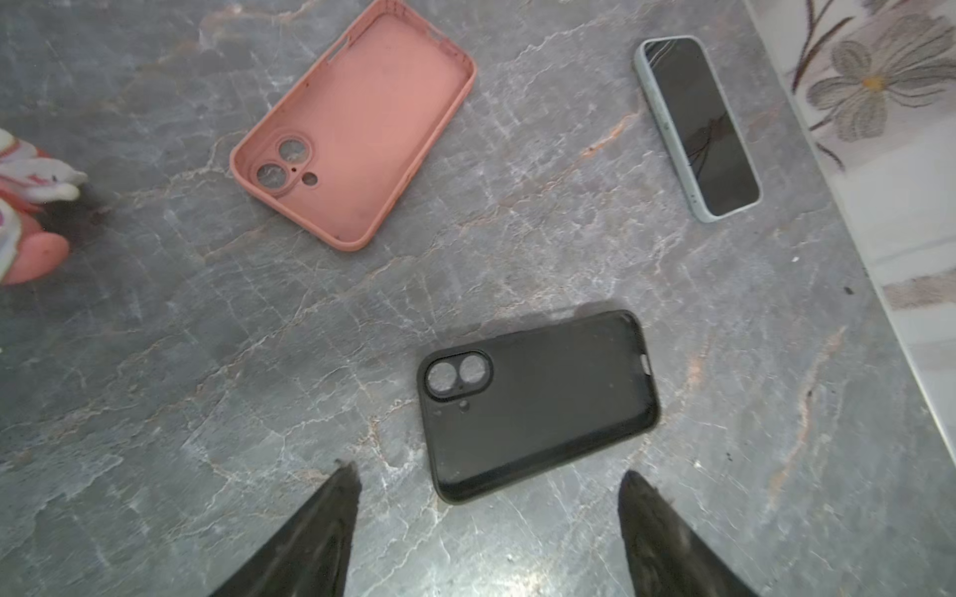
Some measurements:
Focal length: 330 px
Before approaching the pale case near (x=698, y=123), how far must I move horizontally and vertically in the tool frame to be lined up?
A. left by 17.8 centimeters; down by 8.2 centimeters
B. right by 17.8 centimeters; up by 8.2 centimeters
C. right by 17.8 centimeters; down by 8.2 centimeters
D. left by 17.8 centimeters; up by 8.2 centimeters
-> B.
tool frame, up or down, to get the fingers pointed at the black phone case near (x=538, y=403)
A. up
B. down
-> B.
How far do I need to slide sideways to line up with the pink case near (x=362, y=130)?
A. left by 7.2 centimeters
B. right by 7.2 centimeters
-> A.
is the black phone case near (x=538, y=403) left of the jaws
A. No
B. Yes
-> A.
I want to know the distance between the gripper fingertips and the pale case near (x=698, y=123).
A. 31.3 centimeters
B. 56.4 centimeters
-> A.
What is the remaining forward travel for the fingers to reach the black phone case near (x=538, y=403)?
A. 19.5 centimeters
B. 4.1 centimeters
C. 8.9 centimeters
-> C.
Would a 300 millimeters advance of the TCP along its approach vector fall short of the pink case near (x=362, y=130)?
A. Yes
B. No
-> B.
